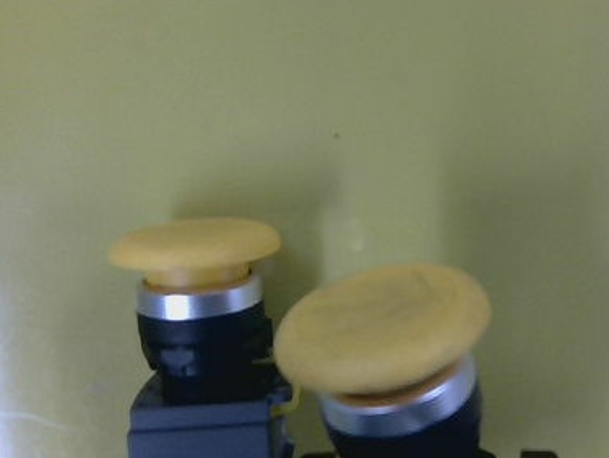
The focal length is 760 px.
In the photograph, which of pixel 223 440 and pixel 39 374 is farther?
pixel 39 374

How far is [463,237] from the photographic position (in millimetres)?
195

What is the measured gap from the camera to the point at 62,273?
20.4 cm

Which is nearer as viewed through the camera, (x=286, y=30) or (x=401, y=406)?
(x=401, y=406)

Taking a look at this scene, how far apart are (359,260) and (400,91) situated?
0.148 ft

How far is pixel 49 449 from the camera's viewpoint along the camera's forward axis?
0.21 m

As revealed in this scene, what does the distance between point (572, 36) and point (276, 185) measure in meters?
0.09

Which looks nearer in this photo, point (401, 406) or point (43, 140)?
point (401, 406)

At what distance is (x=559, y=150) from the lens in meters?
0.19

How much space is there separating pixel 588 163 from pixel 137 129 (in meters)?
0.12

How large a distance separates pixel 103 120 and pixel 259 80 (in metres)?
0.04

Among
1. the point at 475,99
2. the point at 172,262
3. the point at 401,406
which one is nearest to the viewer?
the point at 401,406

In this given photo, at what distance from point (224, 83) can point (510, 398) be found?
112 mm

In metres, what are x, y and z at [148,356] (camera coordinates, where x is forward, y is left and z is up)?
(0.178, 0.036, -0.029)

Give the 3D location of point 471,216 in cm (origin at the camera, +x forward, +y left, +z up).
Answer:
(19.5, -4.4, 0.3)

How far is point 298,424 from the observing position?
20.3 centimetres

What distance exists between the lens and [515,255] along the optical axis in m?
0.20

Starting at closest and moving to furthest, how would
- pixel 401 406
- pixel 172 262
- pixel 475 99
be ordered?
1. pixel 401 406
2. pixel 172 262
3. pixel 475 99

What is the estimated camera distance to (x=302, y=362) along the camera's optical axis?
0.13m

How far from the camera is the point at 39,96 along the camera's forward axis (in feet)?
0.65

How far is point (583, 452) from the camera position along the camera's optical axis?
0.20 meters

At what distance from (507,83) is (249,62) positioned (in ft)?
0.22

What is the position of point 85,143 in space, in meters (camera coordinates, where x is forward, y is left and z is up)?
(0.199, 0.056, 0.022)
